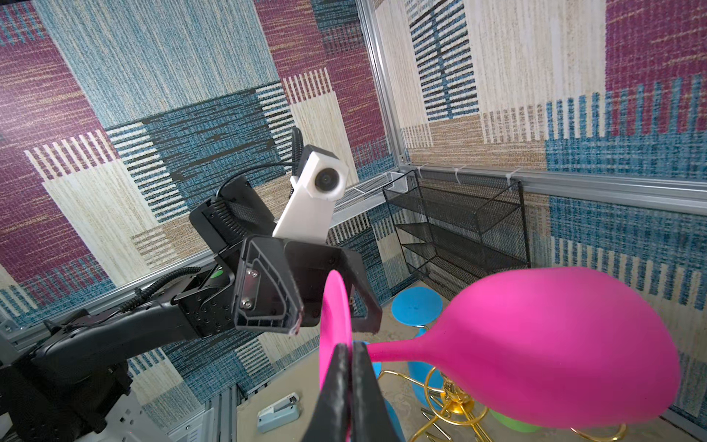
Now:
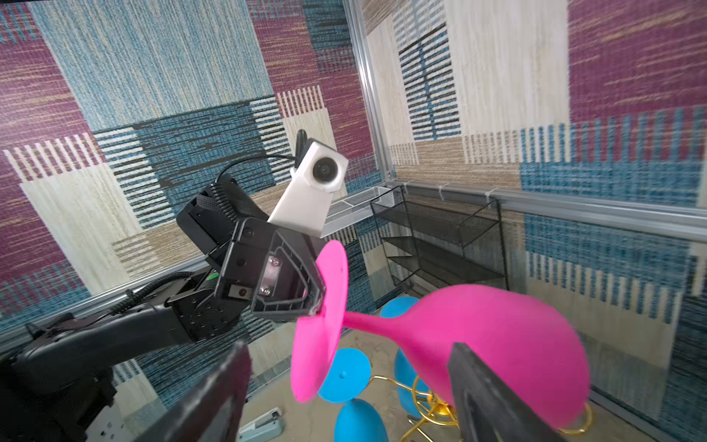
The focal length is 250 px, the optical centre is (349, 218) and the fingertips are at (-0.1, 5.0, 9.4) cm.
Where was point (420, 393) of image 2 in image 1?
[433, 389]
